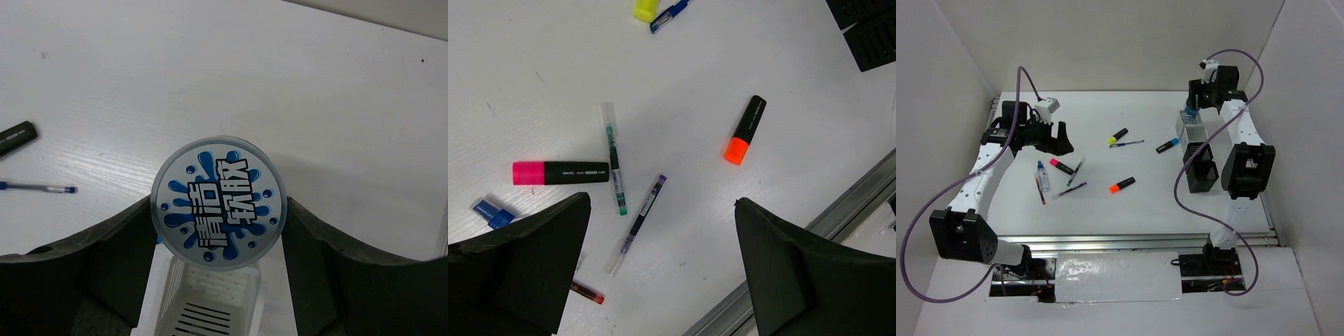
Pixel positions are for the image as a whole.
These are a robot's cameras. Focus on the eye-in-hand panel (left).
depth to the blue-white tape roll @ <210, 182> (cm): 12.5
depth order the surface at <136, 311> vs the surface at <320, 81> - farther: surface at <320, 81>
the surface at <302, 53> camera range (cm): 33.7
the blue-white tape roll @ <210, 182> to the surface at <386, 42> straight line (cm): 33.1
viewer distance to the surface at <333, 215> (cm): 32.4
